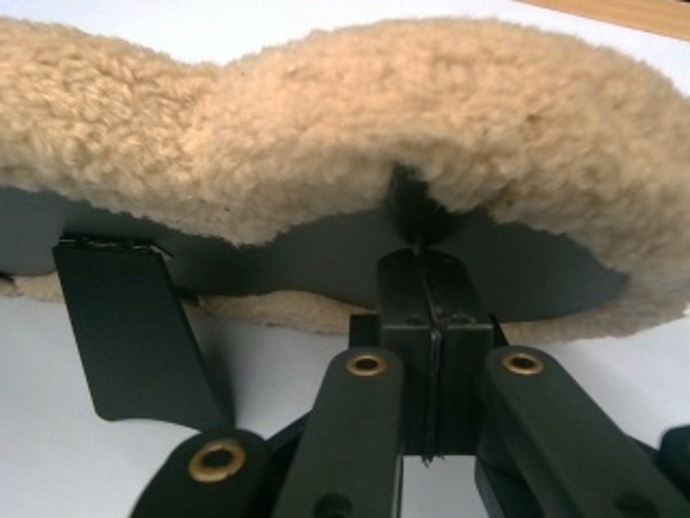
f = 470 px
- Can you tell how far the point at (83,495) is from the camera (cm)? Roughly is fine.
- The point at (83,495) sits 16 centimeters from the camera.
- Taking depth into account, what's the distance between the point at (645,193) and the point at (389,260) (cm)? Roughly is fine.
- The distance of the point at (645,193) from the point at (389,260) is about 5 centimeters.
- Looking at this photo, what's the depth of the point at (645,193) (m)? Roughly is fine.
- The point at (645,193) sits 0.07 meters from the camera.
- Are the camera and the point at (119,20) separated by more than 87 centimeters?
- no
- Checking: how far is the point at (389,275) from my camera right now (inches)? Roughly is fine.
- The z-distance from the camera to the point at (389,275) is 4 inches.
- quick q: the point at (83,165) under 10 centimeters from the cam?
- yes
